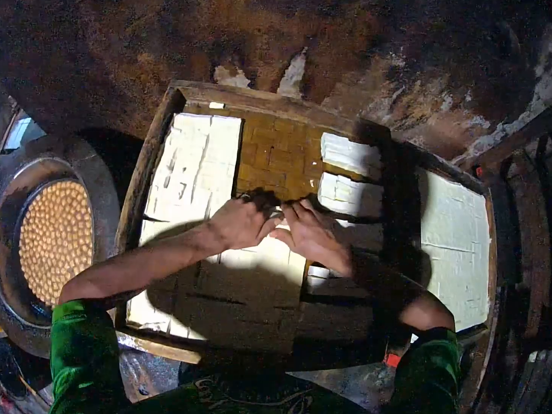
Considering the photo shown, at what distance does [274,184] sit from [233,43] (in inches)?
21.73

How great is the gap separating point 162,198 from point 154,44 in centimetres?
65.1

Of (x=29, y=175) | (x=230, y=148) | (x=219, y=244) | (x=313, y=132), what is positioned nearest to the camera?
(x=219, y=244)

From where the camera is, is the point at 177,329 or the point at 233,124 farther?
the point at 233,124

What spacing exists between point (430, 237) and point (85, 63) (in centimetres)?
156.1

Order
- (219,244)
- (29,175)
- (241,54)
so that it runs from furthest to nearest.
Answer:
(29,175) > (241,54) > (219,244)

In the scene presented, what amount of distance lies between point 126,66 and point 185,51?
29.7 centimetres

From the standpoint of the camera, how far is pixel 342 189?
0.508m

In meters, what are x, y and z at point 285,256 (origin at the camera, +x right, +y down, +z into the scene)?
(0.021, 0.099, 0.459)

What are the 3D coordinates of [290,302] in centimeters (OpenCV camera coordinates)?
(3.3, 18.9, 43.7)

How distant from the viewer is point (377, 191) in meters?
0.547

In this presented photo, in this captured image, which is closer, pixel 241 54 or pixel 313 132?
pixel 313 132

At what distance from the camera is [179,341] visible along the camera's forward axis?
36.4 cm

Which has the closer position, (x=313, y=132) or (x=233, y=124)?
(x=233, y=124)

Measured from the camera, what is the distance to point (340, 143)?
0.547 m

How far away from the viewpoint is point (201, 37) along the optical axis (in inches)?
24.70

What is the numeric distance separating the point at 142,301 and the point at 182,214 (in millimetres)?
196

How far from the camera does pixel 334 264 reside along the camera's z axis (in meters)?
0.394

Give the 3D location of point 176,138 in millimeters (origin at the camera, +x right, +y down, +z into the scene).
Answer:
(-221, -157, 476)

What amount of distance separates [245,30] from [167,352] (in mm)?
915

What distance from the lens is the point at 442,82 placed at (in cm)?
69.6

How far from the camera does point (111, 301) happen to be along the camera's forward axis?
0.225 metres

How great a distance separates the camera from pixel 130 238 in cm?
38.2
